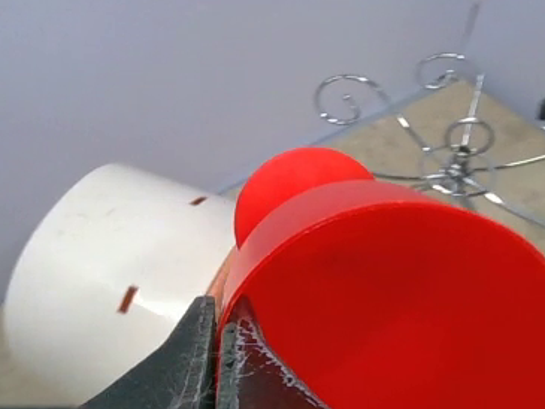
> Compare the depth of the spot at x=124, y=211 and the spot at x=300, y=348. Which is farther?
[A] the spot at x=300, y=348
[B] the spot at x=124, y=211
[B] the spot at x=124, y=211
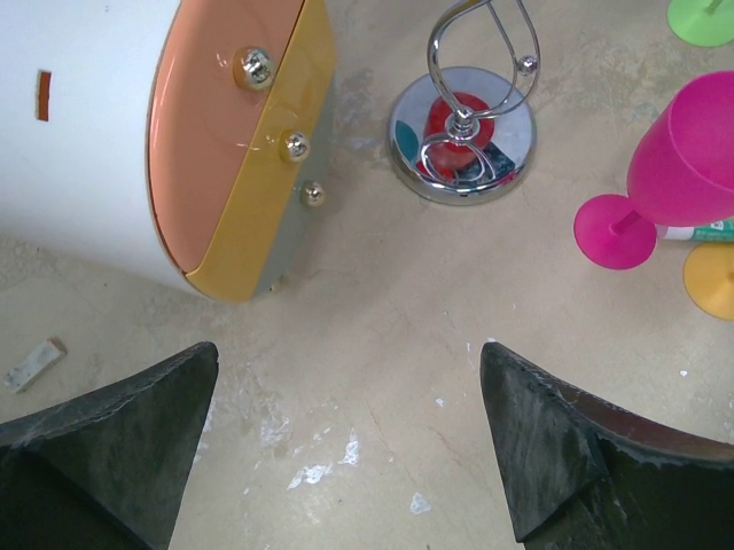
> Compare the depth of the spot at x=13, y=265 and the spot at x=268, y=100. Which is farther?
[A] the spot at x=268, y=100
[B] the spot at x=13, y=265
[B] the spot at x=13, y=265
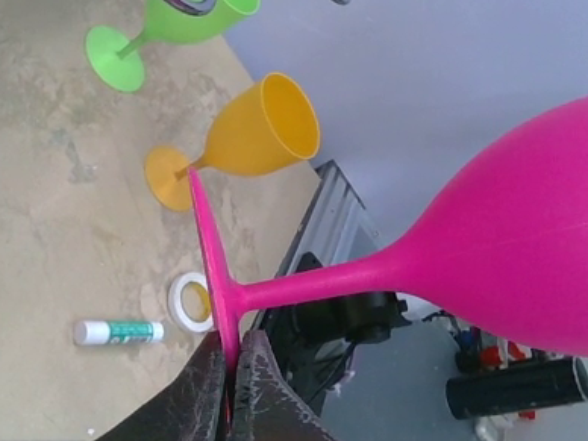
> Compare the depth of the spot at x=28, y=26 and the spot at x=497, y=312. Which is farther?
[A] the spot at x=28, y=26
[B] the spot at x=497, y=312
[A] the spot at x=28, y=26
